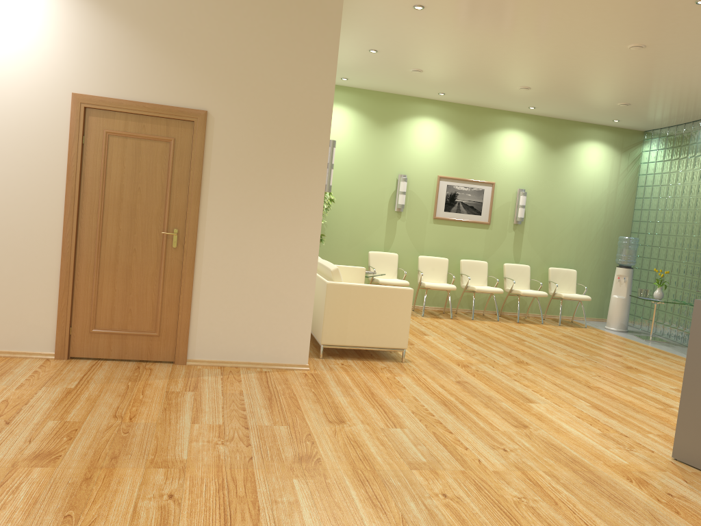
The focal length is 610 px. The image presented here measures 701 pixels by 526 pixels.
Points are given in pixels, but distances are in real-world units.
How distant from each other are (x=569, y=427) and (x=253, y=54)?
384cm

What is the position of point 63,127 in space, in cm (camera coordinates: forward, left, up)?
(475, 225, 106)

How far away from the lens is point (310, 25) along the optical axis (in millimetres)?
5081

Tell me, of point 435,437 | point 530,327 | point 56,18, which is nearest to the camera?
point 435,437

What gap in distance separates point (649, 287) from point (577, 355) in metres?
3.51

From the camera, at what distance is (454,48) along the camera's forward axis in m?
6.73

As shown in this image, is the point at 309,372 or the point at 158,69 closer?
the point at 158,69

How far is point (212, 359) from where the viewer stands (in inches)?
204

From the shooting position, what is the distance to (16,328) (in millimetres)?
4818

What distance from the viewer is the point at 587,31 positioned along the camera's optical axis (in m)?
5.75

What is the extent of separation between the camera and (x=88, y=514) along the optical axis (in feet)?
8.58

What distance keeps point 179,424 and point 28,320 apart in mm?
1924

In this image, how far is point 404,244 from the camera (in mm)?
9731

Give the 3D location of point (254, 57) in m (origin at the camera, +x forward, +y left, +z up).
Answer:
(5.01, 0.79, 1.70)

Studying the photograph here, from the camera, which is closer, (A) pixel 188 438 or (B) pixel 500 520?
(B) pixel 500 520

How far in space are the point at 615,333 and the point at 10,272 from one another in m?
8.30

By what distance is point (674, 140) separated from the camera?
969 cm

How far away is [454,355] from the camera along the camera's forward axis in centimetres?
661

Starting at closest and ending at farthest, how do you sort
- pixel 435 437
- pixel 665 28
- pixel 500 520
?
pixel 500 520
pixel 435 437
pixel 665 28

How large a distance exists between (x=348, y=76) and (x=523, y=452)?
6214 mm

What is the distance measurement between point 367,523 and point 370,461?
718 millimetres

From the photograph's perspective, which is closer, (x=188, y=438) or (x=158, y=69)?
(x=188, y=438)

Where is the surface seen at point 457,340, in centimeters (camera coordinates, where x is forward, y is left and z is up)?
(752, -133, -95)
